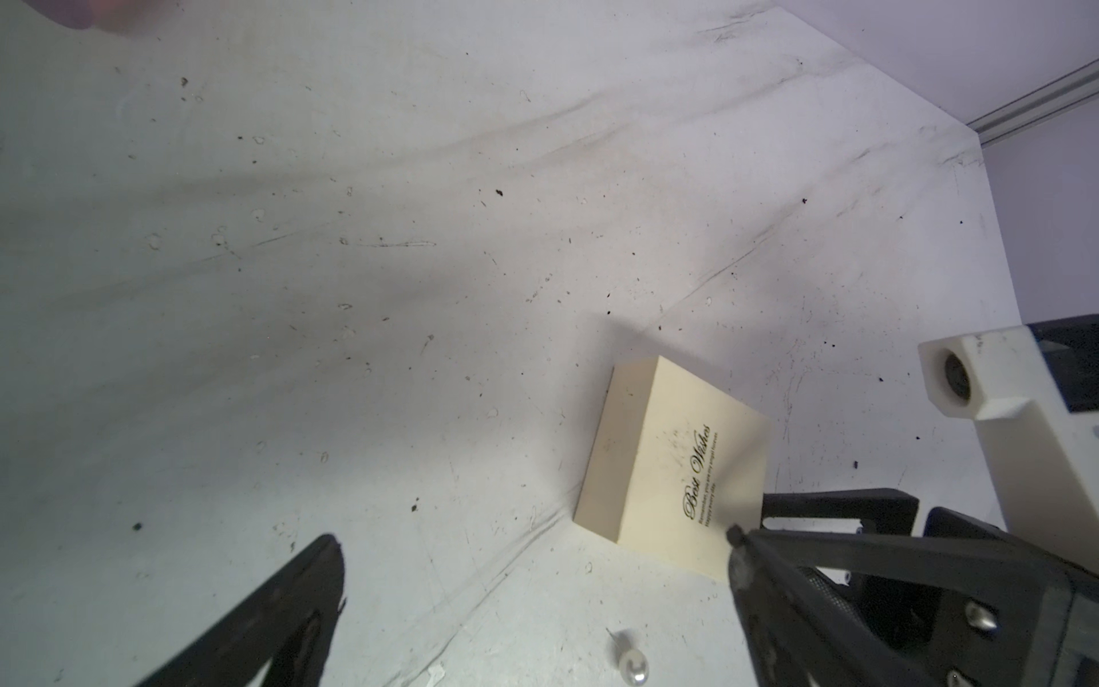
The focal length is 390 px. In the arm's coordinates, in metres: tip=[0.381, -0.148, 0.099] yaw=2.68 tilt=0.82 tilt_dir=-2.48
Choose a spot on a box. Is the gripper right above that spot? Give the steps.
Box: at (677, 466)
Going straight down, the gripper lands at: (463, 510)
Offset right in the image ≈ 0.087 m
Offset up in the image ≈ 0.016 m
Image right, in the arm's axes = (cos(yaw), sin(yaw)) = (cos(2.68), sin(2.68)) = (-0.895, 0.445)
Image up, in the arm's axes = (-sin(yaw), cos(yaw)) = (-0.445, -0.895)
Move = offset right × image right + offset up × image up = 0.087 × (-0.895, 0.445) + 0.016 × (-0.445, -0.895) = (-0.085, 0.024) m
Target = tip + move = (0.381, -0.148) + (-0.085, 0.024) = (0.296, -0.124) m
Length of the move = √((-0.085)² + 0.024²) = 0.088 m
Lined up (within 0.02 m)? 0.088 ≥ 0.02, so no
